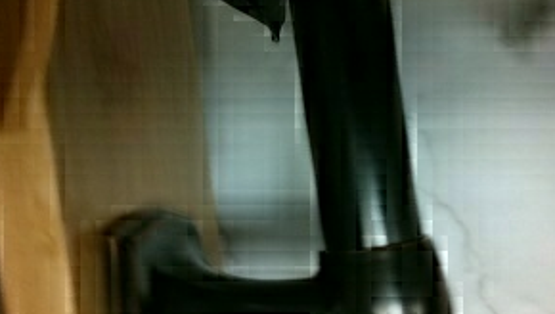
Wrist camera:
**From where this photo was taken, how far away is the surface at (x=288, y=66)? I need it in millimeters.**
214 mm

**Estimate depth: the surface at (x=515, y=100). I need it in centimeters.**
20.1 cm

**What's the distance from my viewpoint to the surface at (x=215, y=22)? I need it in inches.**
8.6 in

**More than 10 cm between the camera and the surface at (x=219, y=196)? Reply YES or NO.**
YES

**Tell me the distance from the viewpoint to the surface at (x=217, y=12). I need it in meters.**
0.217 m

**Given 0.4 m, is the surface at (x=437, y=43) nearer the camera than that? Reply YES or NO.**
YES

